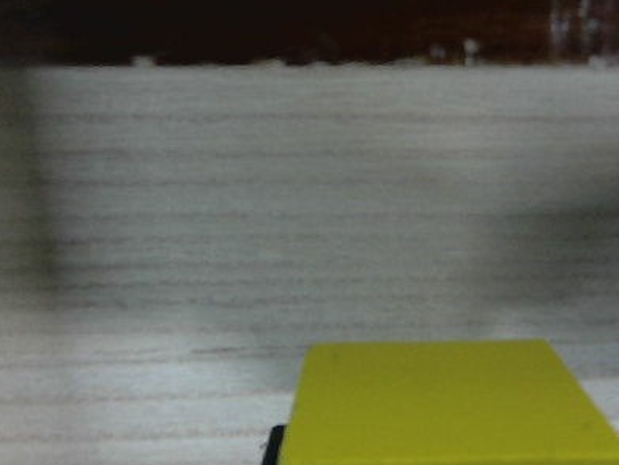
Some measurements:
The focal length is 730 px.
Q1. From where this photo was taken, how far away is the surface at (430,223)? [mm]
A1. 199 millimetres.

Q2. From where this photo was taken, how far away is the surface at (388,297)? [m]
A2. 0.206 metres.

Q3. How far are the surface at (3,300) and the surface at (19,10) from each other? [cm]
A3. 12.9 centimetres.

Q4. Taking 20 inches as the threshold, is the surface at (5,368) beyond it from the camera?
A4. No.

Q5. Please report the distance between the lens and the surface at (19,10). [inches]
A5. 4.1 inches.

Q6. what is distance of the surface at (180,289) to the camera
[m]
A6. 0.210 metres.

